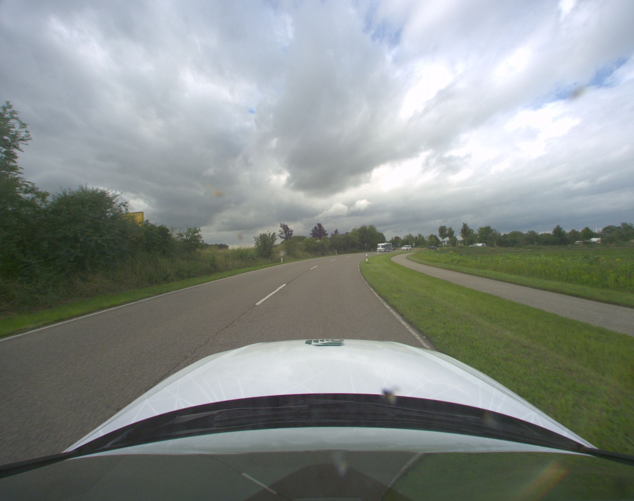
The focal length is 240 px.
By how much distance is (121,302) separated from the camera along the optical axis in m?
6.67

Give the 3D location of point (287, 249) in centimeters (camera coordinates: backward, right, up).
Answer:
(-3668, -522, -9)

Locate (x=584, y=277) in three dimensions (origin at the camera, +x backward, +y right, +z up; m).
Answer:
(-8.67, 9.61, -1.03)

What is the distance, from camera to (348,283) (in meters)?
10.6

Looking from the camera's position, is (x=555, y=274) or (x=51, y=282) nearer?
(x=51, y=282)

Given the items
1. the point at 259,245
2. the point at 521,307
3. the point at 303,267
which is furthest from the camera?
the point at 259,245

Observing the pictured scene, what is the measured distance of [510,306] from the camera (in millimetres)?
6176

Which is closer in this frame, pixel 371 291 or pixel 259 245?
pixel 371 291

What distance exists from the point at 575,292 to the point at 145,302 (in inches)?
529

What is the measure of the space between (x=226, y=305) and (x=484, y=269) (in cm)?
1504

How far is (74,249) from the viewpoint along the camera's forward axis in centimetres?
744

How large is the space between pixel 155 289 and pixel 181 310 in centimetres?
438

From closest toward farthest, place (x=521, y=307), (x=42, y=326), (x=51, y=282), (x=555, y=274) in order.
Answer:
1. (x=42, y=326)
2. (x=521, y=307)
3. (x=51, y=282)
4. (x=555, y=274)

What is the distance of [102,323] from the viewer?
16.3ft

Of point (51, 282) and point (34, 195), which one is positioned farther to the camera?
point (34, 195)

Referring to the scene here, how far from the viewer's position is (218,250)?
71.1 ft

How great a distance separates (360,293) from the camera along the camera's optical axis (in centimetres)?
812

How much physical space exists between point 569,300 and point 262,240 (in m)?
26.7

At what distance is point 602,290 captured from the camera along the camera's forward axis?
7.48 m

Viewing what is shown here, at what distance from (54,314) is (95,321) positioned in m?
1.52

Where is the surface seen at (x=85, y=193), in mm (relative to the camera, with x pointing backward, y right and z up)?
(-9690, -9614, 2240)

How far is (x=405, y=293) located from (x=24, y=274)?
1121 cm

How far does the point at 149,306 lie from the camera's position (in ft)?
21.0
